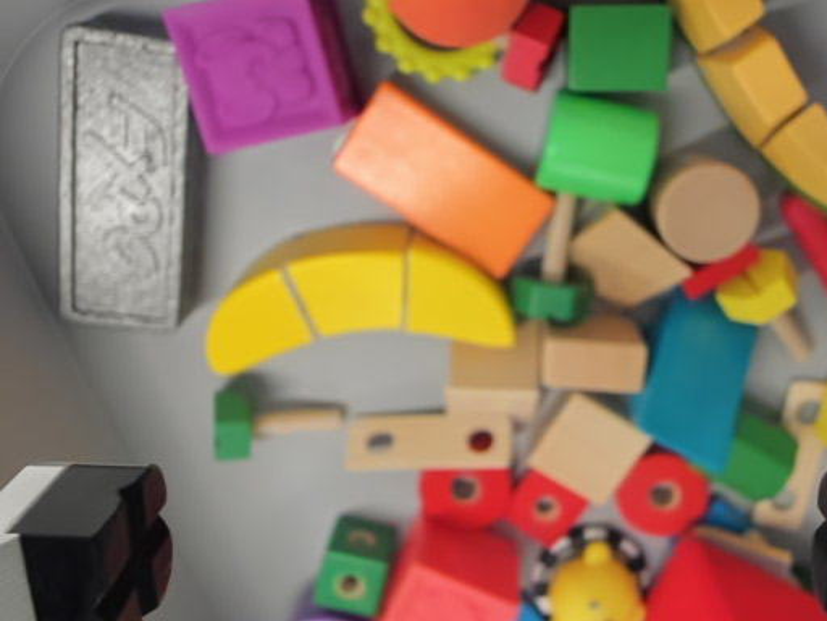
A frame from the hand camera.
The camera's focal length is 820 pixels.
Query: Starting at the middle of the photo, does the path to the purple block at pixel (264, 57) head towards or away from the left border?
Result: Towards.
Query: Which direction, right or left in the image, do you nudge the orange block at pixel (464, 198) to move it farther from the purple block at pixel (264, 57)?
Result: Right.
